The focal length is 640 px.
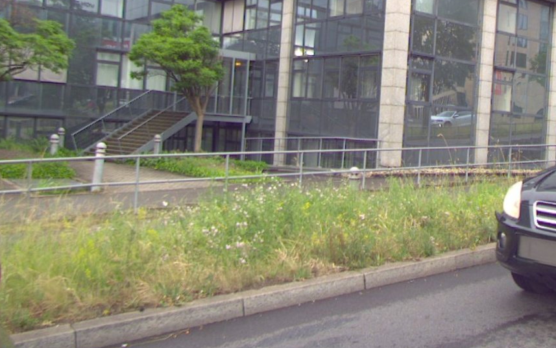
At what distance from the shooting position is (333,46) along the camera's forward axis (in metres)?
26.8

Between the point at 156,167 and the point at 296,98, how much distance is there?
7424mm

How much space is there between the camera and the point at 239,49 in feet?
112

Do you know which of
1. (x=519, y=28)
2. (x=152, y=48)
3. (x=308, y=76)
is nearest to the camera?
(x=152, y=48)

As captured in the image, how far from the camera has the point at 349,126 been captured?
1025 inches

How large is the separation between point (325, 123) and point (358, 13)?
4662mm

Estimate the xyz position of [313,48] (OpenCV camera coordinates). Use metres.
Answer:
(1.58, -5.37, 28.30)

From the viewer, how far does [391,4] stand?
77.1 feet

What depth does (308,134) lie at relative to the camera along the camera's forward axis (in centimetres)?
2832

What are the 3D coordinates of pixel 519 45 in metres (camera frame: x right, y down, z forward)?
(10.68, -5.44, 27.23)

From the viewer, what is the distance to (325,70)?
2727 cm

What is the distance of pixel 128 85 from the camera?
33.8m

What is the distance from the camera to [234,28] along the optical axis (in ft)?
113

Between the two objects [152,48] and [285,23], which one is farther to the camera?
[285,23]

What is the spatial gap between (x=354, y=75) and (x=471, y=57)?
7.05 m

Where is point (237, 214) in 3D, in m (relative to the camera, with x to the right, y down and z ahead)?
(-0.40, 0.38, 6.68)

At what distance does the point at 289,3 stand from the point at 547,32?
12.1m

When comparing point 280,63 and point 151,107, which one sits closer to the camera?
point 280,63

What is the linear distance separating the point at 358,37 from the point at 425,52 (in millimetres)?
2869

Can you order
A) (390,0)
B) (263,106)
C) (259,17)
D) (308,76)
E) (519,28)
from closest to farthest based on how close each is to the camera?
(390,0) → (519,28) → (308,76) → (263,106) → (259,17)

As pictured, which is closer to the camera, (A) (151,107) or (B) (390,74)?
(B) (390,74)

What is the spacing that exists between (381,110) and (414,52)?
2464 mm

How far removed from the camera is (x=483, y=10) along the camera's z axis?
25.8m
